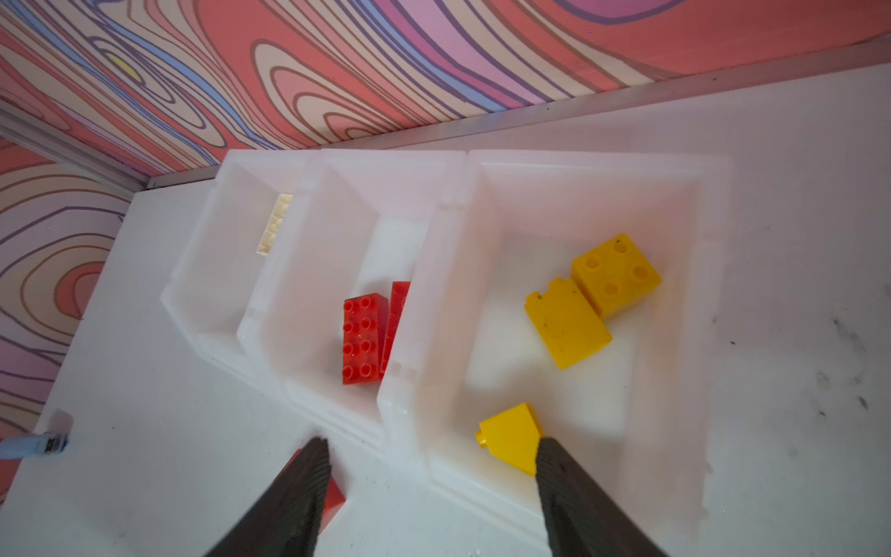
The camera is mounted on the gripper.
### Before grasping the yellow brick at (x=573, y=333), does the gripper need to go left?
no

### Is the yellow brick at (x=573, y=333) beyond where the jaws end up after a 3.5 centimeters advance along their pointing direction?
yes

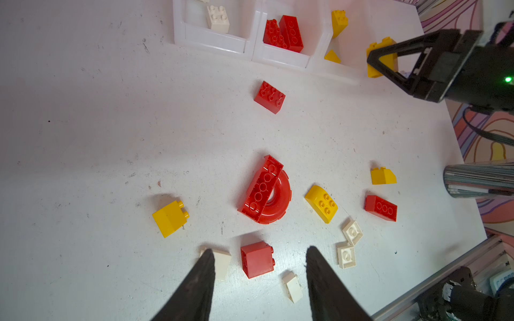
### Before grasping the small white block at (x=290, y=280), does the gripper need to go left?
no

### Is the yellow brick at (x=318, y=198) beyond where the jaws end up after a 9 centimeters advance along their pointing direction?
yes

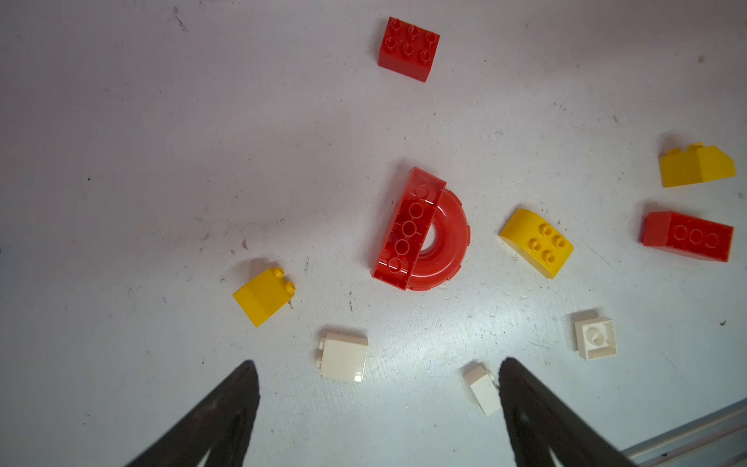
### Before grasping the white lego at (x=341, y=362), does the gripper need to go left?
yes

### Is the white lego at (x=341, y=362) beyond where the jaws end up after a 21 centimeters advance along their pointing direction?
no

